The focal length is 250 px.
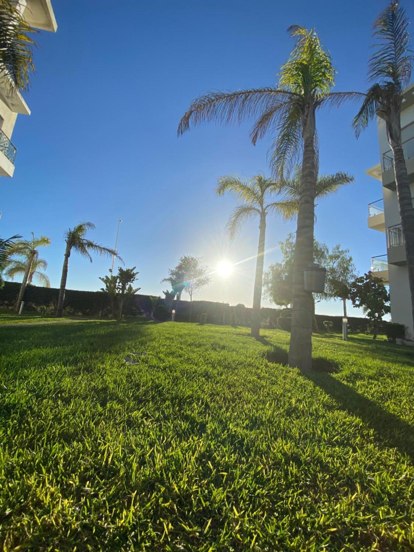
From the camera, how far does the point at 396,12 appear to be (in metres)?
7.76

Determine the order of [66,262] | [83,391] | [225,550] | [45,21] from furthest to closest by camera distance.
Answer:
[66,262], [45,21], [83,391], [225,550]

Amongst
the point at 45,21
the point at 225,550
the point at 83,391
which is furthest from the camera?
the point at 45,21

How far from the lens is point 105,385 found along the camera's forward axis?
9.19ft

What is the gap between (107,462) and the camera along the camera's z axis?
1572 mm

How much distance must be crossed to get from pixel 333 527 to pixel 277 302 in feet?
90.8

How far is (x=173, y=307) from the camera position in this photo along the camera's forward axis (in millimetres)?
22281

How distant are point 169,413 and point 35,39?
1192cm

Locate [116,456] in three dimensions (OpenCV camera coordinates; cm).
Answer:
(-59, 117, 163)

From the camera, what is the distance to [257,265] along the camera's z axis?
36.0 ft

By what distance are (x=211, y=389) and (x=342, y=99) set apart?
26.7 ft

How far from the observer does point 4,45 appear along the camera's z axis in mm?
6418

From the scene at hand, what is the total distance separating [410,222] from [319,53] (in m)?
5.06

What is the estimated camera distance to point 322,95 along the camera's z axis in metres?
6.16

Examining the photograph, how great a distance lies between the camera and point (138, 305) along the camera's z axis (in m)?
23.8

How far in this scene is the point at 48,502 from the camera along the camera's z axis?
4.04 ft

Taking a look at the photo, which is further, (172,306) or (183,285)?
(183,285)

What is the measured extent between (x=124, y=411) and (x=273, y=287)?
88.3 feet

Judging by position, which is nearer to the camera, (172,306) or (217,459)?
(217,459)

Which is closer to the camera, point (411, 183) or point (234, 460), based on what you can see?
point (234, 460)

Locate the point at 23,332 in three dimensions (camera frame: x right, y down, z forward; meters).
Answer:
(-4.53, 1.41, 6.18)

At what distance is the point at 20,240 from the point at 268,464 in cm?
2501

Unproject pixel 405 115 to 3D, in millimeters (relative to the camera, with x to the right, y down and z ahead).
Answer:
(12625, -10215, 15969)
